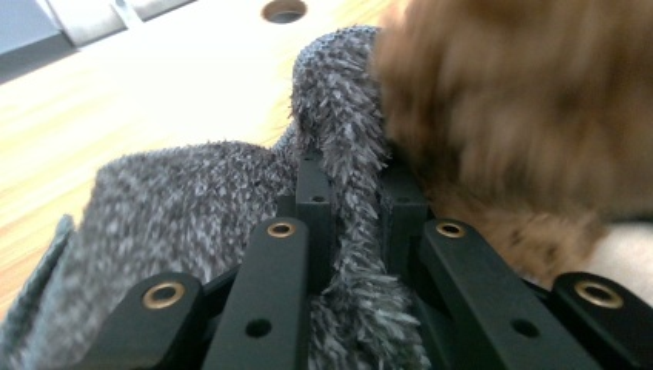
(1) Range to point [205, 80]?
Solution: 11.8 inches.
(2) Taking depth into account, what's the distance between point [193, 190] and the grey knit garment at [168, 208]?
Solution: 0.4 inches.
(3) Identify whichever of point [137, 121] and point [415, 191] lies farther from the camera.
Solution: Point [137, 121].
(4) I'm wondering how far point [416, 248] is from point [205, 80].
Solution: 10.9 inches.
